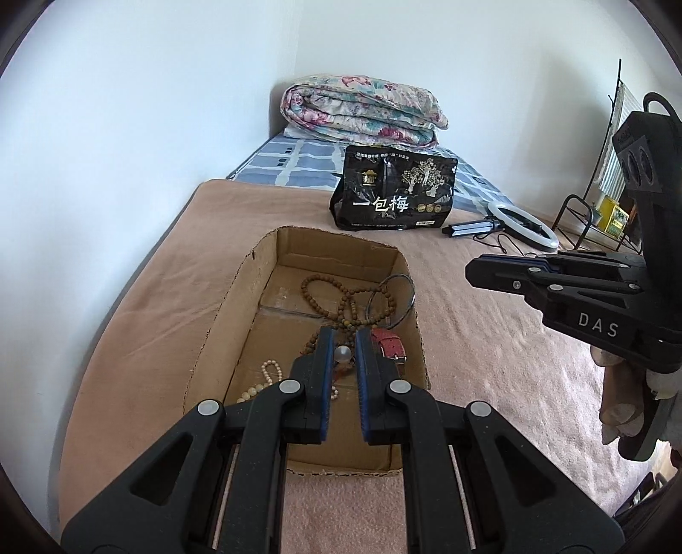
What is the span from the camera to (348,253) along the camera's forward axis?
0.336 meters

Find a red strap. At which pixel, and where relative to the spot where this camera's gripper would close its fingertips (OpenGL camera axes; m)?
[390, 345], offset (0.041, -0.030, -0.083)

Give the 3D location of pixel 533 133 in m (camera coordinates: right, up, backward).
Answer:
(1.390, 0.983, -1.343)

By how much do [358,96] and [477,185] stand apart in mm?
605

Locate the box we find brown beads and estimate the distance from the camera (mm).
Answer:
(347, 299), 317 mm

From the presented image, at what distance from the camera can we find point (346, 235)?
1.061 feet

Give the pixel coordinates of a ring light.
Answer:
[523,225]

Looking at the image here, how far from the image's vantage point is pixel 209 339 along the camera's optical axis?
0.187 metres

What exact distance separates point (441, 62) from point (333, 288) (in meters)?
1.609

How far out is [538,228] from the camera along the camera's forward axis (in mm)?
632

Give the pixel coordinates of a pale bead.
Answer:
(343, 353)

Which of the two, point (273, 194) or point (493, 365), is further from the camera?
point (273, 194)

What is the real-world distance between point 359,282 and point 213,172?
0.464 m

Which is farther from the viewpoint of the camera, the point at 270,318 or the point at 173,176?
the point at 173,176

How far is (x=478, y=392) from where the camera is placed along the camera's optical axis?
0.795ft

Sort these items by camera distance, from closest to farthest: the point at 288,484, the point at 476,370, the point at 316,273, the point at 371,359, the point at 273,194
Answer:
the point at 371,359 → the point at 288,484 → the point at 476,370 → the point at 316,273 → the point at 273,194

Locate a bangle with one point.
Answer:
(397, 299)

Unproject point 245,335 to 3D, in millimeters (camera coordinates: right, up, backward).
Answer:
(-100, -69, -255)

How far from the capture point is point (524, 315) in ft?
1.146

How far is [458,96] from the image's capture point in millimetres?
1262

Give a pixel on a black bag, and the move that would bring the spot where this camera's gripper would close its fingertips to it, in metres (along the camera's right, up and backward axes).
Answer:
(395, 192), offset (0.095, 0.171, -0.318)

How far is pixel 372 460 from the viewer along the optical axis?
17.9 centimetres

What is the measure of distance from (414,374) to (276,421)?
0.557 feet
